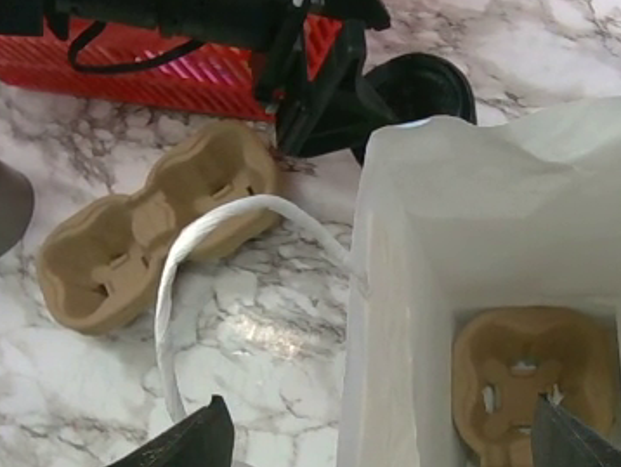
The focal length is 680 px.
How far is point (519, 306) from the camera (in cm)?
46.2
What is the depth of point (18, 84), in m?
0.693
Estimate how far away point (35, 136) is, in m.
0.689
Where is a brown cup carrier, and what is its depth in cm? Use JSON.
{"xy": [101, 259], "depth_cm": 58.8}
